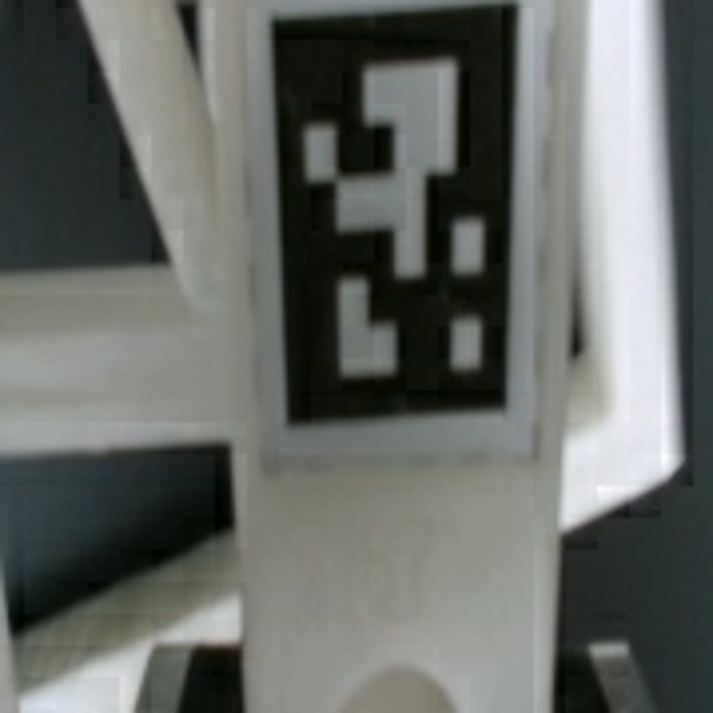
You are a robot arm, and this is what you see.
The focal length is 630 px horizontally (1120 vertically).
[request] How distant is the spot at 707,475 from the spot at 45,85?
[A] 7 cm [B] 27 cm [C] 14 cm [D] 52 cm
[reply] B
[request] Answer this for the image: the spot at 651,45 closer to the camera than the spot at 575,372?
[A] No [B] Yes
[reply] B
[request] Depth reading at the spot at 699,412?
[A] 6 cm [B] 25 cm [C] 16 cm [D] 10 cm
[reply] B
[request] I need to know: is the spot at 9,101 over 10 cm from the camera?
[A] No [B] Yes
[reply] B
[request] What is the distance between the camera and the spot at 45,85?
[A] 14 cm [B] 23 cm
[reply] B
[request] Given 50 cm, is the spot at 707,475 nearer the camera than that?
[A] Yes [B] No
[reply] A
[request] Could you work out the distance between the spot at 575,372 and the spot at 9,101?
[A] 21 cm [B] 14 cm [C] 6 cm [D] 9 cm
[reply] A
